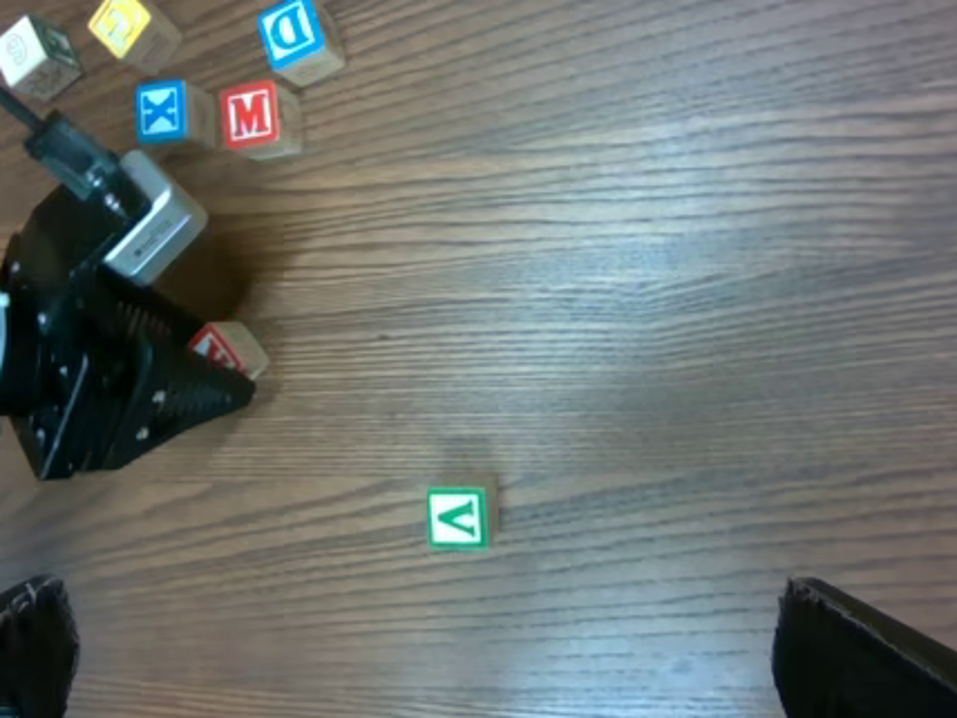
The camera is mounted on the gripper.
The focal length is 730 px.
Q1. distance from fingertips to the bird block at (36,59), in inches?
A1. 16.5

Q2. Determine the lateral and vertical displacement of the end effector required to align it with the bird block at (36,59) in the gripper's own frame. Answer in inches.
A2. left by 8.5, then up by 2.1

